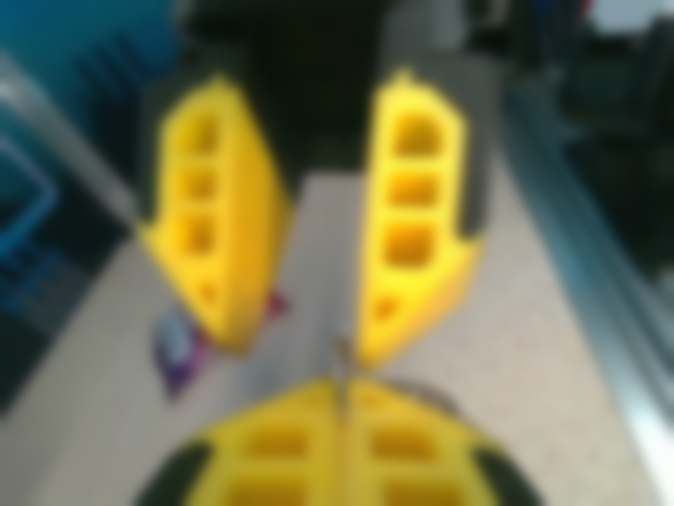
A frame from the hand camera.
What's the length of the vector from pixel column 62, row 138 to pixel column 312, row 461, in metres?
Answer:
0.840 meters
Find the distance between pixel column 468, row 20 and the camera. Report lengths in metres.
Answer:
0.094 meters
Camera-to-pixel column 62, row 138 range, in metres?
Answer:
0.711 meters
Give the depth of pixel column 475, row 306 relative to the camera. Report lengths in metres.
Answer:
0.360 meters
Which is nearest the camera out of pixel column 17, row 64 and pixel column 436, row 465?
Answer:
pixel column 436, row 465
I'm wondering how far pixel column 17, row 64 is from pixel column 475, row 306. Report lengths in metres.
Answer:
0.782 meters
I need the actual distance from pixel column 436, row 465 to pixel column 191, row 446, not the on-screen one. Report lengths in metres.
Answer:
0.038 meters
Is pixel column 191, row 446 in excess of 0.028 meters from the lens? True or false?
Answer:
true
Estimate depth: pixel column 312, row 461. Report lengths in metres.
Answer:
0.061 meters
